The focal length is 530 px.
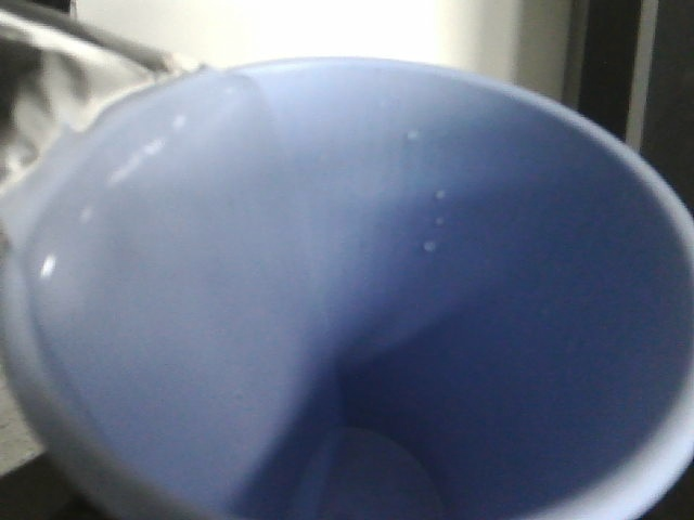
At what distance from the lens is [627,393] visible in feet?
0.227

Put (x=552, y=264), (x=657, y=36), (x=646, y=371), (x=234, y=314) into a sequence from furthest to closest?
(x=657, y=36) → (x=234, y=314) → (x=552, y=264) → (x=646, y=371)

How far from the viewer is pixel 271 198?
0.104 meters

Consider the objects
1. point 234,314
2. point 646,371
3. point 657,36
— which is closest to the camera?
point 646,371

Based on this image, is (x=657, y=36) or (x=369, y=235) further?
(x=657, y=36)

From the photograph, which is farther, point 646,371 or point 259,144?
point 259,144

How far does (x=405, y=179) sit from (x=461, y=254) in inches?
0.71

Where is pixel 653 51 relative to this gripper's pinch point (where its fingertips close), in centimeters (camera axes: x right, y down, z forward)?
(13.3, -11.8, 11.9)

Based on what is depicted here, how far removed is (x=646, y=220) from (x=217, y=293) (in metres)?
0.072

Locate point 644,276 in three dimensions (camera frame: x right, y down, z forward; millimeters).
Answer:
(37, 4, 67)

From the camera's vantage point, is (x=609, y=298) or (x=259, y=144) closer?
(x=609, y=298)

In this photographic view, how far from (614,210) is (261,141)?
59 millimetres

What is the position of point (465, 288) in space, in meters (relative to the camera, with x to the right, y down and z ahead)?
(0.024, 0.008, 0.104)

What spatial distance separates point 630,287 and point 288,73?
0.064 m

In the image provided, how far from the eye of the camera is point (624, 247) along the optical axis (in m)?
0.071

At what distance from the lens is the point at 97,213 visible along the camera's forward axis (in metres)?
0.080

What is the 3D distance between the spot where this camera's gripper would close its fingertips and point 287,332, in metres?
0.020

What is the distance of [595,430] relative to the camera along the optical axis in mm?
74

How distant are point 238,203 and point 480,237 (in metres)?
0.046

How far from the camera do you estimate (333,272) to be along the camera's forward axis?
0.385 ft

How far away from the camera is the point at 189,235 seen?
9.5cm

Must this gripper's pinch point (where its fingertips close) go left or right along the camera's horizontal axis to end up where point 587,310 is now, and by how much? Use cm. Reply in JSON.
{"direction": "right", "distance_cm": 3.3}

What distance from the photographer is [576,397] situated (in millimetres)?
81

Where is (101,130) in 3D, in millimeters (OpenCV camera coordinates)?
(-35, -17, 79)

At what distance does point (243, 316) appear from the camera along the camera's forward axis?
4.28 inches

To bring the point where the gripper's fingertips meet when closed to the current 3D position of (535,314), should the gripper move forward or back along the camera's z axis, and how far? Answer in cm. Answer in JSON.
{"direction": "back", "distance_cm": 2.7}
